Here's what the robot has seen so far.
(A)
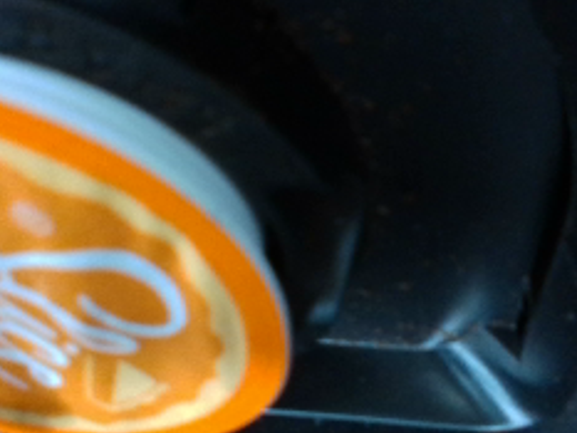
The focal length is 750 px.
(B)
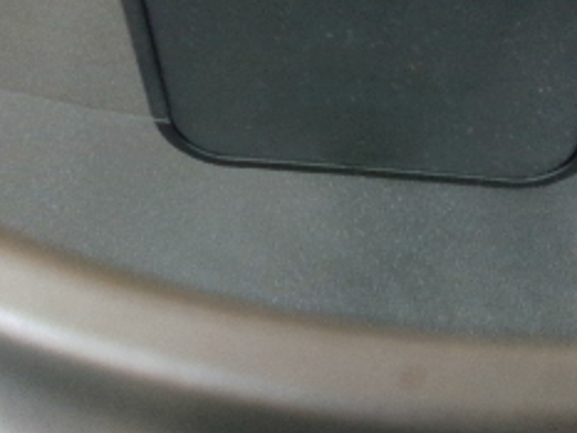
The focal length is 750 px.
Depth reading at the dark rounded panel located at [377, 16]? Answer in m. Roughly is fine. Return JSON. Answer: {"result_m": 0.17}
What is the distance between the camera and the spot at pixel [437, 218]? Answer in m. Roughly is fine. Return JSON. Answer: {"result_m": 0.32}
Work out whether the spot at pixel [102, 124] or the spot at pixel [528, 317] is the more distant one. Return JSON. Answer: {"result": "spot at pixel [102, 124]"}
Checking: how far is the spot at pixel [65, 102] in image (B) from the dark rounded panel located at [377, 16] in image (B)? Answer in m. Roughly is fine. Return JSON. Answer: {"result_m": 0.24}
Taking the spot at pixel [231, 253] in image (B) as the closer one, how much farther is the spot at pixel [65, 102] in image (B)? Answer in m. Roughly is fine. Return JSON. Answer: {"result_m": 0.05}
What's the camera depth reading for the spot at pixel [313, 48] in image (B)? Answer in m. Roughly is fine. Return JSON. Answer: {"result_m": 0.18}
